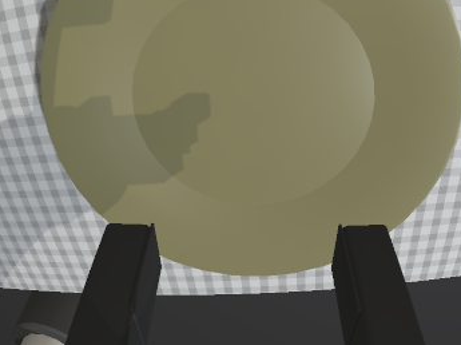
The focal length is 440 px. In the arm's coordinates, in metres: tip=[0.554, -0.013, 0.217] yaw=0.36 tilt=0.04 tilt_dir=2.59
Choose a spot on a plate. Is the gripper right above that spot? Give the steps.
Plate: pixel (253, 75)
Where the gripper would land: (255, 52)
Offset right in the picture ≈ -0.001 m
Offset up in the picture ≈ -0.015 m
Picture right, in the arm's axes = (cos(yaw), sin(yaw)) = (cos(0.36), sin(0.36)) = (0.936, 0.352)
Picture up, in the arm's axes = (-sin(yaw), cos(yaw)) = (-0.352, 0.936)
Move = offset right × picture right + offset up × picture up = -0.001 × (0.936, 0.352) + (-0.015) × (-0.352, 0.936) = (0.004, -0.014) m
Goal = tip + move = (0.554, -0.013) + (0.004, -0.014) = (0.558, -0.027) m
Distance to move = √(0.004² + (-0.014)²) = 0.015 m
Lined up (within 0.02 m)? 0.015 < 0.02, so yes
